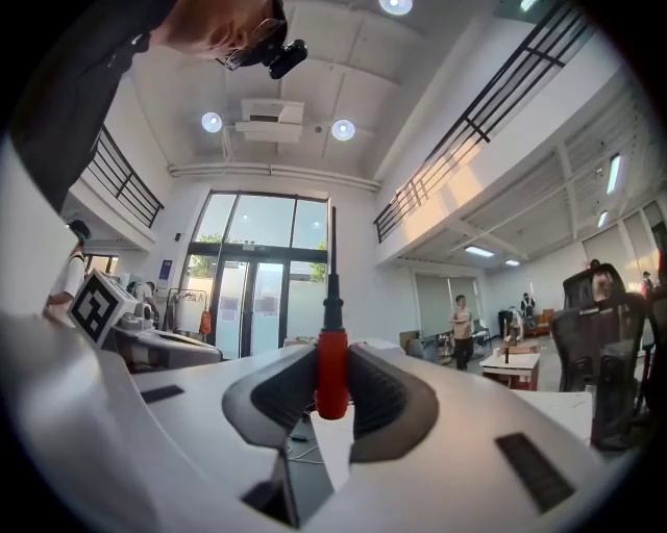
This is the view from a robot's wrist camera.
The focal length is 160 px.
How much farther the spot at pixel (449,330) is than the spot at pixel (305,125) from the camera: seventy-eight centimetres.
Of the spot at pixel (335,153) and the spot at pixel (196,198), the one nearer the lens is the spot at pixel (196,198).
Checking the spot at pixel (239,295) against the spot at pixel (444,269), the one with less depth is the spot at pixel (239,295).
The spot at pixel (291,129) appears at a camera distance of three hundred eleven centimetres.
The spot at pixel (449,330) and the spot at pixel (444,269) are two hundred six centimetres apart.
Taking depth into account, the spot at pixel (239,295) and the spot at pixel (335,153) are five hundred four centimetres apart.
